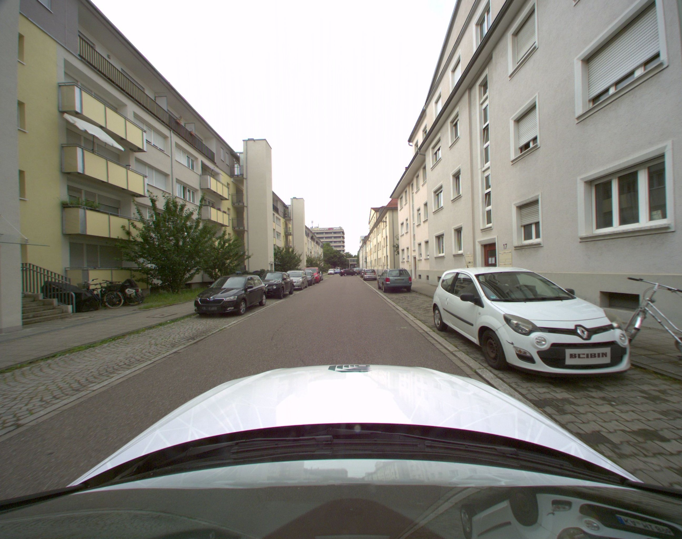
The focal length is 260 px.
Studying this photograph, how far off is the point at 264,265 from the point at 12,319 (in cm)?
2218

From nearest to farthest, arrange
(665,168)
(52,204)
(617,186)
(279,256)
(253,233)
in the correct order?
(665,168)
(617,186)
(52,204)
(253,233)
(279,256)

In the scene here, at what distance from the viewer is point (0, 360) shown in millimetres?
4771

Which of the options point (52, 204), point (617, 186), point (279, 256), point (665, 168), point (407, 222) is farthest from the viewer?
point (279, 256)

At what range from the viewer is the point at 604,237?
608cm

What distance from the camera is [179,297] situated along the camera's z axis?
13.6m

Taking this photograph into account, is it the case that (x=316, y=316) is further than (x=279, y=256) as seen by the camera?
No

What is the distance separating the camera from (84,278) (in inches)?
463

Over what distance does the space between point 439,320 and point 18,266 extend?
11.1 metres

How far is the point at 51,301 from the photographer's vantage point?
29.0ft

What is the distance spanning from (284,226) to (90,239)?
135 feet

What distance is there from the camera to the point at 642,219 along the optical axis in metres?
5.49

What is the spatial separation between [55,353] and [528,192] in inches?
518

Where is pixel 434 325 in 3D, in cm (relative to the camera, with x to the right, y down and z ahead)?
(225, 145, 648)

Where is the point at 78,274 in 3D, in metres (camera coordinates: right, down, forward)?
(-12.31, 0.30, 11.73)

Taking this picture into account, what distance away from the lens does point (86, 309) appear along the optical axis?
9791 mm

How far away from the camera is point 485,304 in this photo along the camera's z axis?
4037 mm

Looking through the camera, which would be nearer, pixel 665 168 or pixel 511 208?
pixel 665 168

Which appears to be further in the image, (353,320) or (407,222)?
(407,222)

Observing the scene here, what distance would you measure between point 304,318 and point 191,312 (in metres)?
5.13

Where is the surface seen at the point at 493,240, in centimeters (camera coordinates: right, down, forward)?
(632, -116, 1094)

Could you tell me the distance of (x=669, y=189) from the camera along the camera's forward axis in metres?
4.83

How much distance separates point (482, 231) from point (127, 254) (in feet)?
56.8
